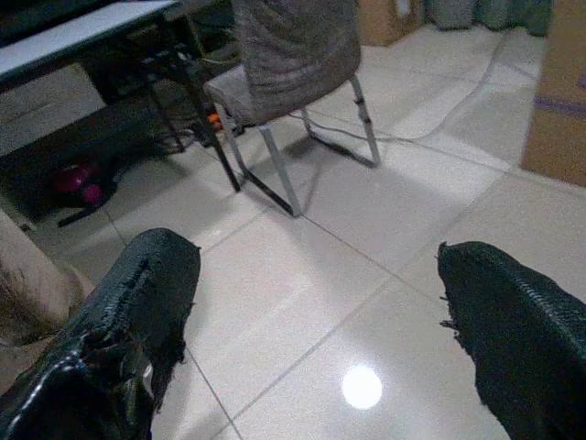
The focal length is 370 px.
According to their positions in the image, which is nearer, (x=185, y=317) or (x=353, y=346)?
(x=185, y=317)

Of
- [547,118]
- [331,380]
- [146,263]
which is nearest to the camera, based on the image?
[146,263]

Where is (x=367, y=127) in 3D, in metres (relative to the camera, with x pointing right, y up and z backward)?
(0.270, 0.309, -1.315)

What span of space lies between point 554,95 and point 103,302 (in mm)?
1227

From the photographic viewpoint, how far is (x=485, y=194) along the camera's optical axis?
1.150 meters

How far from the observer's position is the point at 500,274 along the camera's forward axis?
2.99 inches

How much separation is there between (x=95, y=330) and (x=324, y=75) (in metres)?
1.116

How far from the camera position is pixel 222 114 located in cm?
143.9

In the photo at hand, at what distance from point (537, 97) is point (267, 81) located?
2.466 feet

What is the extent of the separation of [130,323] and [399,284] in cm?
100.0

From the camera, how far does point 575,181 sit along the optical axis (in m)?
1.081

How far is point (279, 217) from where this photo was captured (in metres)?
1.337

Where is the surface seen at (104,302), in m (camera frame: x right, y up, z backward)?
(-0.033, -0.015, -0.065)

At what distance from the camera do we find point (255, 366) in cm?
93.7

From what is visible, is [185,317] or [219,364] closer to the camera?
[185,317]

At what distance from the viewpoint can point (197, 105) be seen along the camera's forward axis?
129.6 cm

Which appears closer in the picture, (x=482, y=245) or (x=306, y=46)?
(x=482, y=245)

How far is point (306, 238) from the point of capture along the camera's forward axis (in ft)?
4.008

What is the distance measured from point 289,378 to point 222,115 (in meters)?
0.992

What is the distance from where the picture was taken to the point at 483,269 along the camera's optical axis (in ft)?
0.266

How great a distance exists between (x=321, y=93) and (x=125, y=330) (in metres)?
1.139

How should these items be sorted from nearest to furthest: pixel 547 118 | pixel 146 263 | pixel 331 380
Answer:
pixel 146 263 → pixel 331 380 → pixel 547 118

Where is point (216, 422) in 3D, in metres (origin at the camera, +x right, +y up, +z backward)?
(-0.175, -0.483, -0.861)
